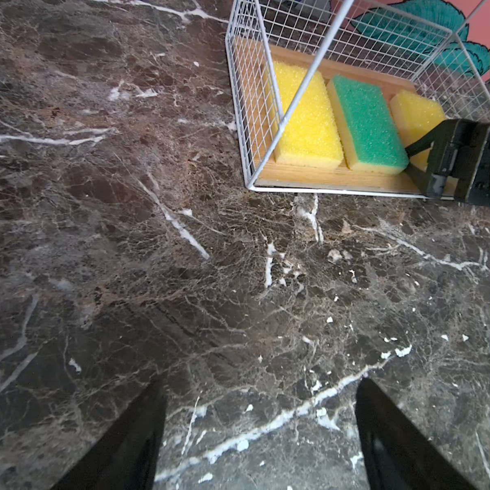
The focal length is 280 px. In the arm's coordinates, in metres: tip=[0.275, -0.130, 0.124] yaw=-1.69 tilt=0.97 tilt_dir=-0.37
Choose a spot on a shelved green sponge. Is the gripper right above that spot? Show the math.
Shelved green sponge: pixel (374, 148)
Going straight down, the gripper lands at: (200, 389)
Offset right in the image ≈ 0.169 m
Offset up in the image ≈ 0.222 m
Image right, in the arm's axes = (cos(yaw), sin(yaw)) = (cos(-1.69), sin(-1.69)) = (-0.119, -0.993)
Image up, in the arm's axes = (-sin(yaw), cos(yaw)) = (0.993, -0.119)
Move = offset right * image right + offset up * image up = 0.169 * (-0.119, -0.993) + 0.222 * (0.993, -0.119) = (0.200, -0.194) m
Goal = tip + move = (0.275, -0.130) + (0.200, -0.194) = (0.475, -0.324) m
Distance to move = sqrt(0.200^2 + (-0.194)^2) = 0.279 m
Lined up (within 0.02 m)? 0.279 >= 0.02, so no
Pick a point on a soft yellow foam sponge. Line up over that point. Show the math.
Soft yellow foam sponge: pixel (417, 113)
Going straight down, the gripper lands at: (200, 389)
Offset right in the image ≈ 0.248 m
Offset up in the image ≈ 0.294 m
Image right, in the arm's axes = (cos(yaw), sin(yaw)) = (cos(-1.69), sin(-1.69)) = (-0.119, -0.993)
Image up, in the arm's axes = (-sin(yaw), cos(yaw)) = (0.993, -0.119)
Move = offset right * image right + offset up * image up = 0.248 * (-0.119, -0.993) + 0.294 * (0.993, -0.119) = (0.262, -0.281) m
Goal = tip + move = (0.275, -0.130) + (0.262, -0.281) = (0.537, -0.411) m
Distance to move = sqrt(0.262^2 + (-0.281)^2) = 0.384 m
Lined up already (within 0.02 m)? 0.384 >= 0.02, so no
